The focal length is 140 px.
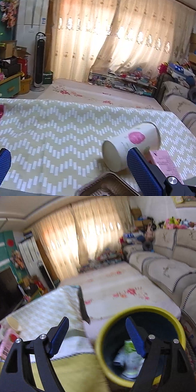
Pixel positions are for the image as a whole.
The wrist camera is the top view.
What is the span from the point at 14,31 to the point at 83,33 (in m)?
1.243

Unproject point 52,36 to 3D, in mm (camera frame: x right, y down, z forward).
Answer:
(-827, -1226, 2508)

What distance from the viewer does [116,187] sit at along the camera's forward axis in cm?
16.7

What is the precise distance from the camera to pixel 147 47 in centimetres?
261.2

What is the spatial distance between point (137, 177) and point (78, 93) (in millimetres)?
1895

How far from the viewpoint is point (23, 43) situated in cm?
200.1

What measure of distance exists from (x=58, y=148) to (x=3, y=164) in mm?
156

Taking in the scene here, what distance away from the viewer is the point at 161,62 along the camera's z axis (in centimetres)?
269.6

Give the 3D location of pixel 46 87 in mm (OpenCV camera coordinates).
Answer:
(-865, -192, 2322)

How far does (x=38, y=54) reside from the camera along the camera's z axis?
206.1 centimetres

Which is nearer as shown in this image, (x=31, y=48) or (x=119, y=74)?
(x=31, y=48)

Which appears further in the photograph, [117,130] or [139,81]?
[139,81]

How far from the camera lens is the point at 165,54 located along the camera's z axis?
2624 mm

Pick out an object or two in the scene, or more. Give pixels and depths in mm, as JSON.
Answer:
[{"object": "pink carton", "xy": [164, 162], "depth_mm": 182}, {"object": "cloth-covered table", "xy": [45, 134], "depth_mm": 250}]

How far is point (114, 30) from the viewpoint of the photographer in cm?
252.0

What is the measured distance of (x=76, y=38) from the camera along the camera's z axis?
8.372ft

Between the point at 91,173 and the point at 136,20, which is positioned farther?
the point at 136,20

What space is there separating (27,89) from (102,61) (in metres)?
1.509
